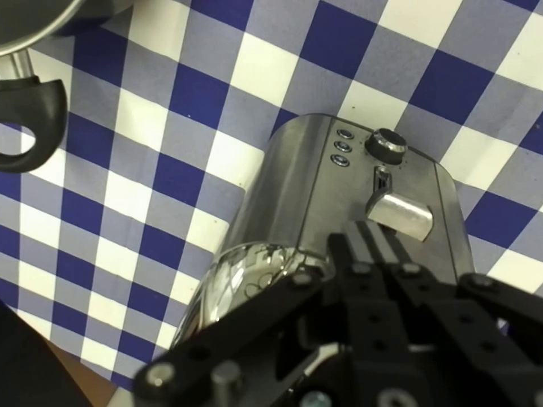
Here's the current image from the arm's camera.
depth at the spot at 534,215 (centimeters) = 31.5
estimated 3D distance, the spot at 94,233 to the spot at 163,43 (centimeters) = 21.0
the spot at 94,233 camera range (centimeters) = 42.7
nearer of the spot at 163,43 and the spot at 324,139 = spot at 324,139
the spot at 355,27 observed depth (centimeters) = 28.3
